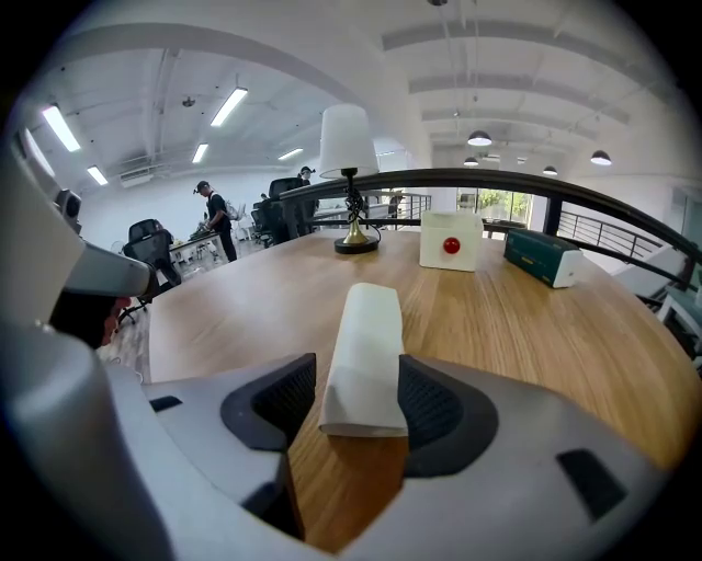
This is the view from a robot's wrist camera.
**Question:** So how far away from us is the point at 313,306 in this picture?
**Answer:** 239 mm

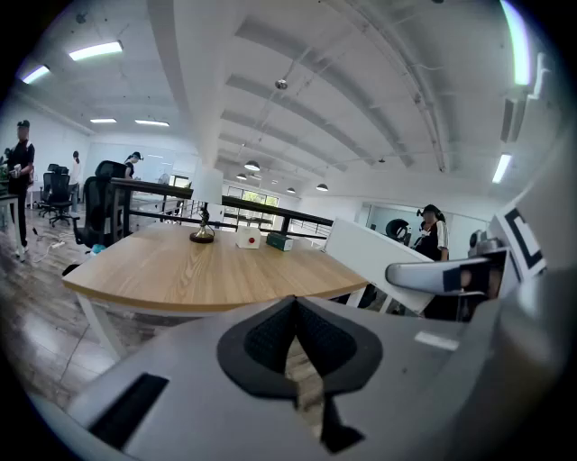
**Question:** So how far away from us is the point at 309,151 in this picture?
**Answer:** 4749 mm

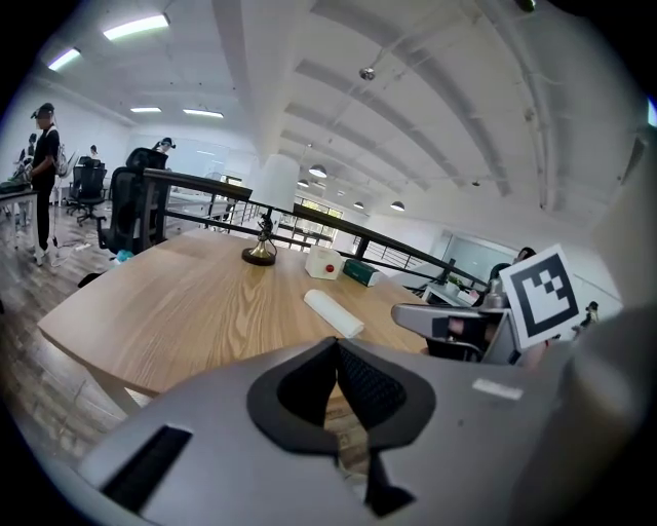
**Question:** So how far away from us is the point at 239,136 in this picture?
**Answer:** 3584 mm

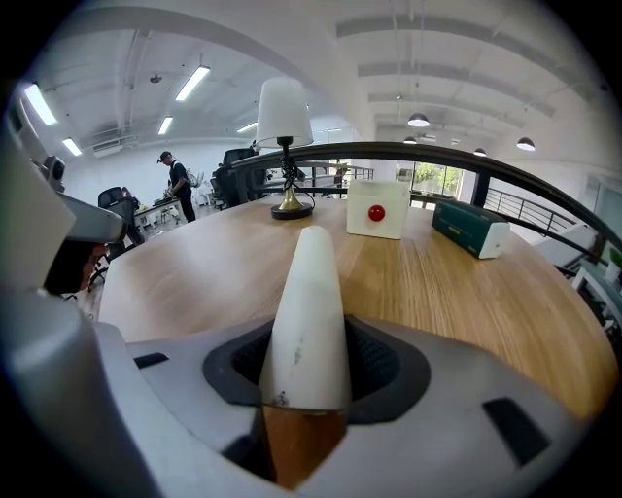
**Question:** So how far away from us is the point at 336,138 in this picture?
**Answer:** 4588 mm

